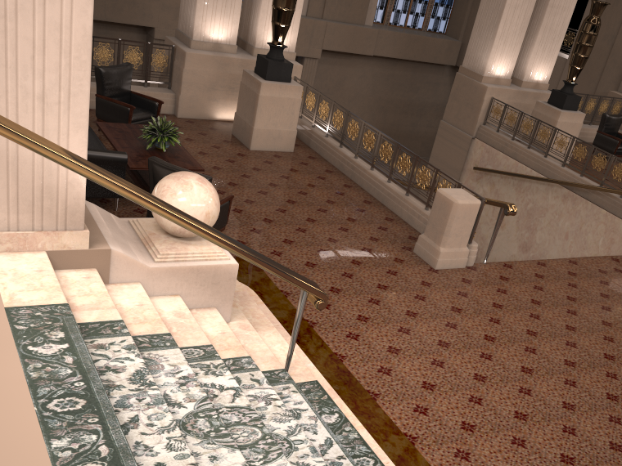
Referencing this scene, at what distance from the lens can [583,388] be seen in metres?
6.28

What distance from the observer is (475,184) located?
559 inches

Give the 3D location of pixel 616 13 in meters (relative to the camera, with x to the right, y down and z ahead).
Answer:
(7.07, -5.03, 17.27)

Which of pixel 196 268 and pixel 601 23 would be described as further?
pixel 601 23

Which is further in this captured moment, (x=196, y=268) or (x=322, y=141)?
(x=322, y=141)

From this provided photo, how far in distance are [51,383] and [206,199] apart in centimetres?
212

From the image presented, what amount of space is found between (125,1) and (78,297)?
1378cm

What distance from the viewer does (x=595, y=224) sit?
11728 millimetres

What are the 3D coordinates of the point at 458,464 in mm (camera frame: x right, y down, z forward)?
(1055, 1649, 4960)

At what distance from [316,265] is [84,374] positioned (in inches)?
164

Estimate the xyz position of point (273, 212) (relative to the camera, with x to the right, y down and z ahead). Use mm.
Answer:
(-437, -226, 8619)

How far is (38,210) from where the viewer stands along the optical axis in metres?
4.54

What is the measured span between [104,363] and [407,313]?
3686 millimetres

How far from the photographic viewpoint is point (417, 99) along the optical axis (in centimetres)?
2246

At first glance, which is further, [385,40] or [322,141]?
[385,40]

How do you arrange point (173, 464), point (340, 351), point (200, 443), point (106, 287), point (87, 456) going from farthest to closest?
point (340, 351) → point (106, 287) → point (200, 443) → point (173, 464) → point (87, 456)

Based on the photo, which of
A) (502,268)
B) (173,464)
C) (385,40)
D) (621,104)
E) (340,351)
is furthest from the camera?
(385,40)

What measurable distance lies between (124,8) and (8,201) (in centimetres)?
1353

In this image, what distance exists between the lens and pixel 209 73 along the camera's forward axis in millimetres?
11289

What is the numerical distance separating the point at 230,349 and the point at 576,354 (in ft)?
12.1

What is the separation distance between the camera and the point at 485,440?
5.30 meters

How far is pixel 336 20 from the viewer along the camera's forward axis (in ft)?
64.9

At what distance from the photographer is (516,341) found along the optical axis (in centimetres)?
687
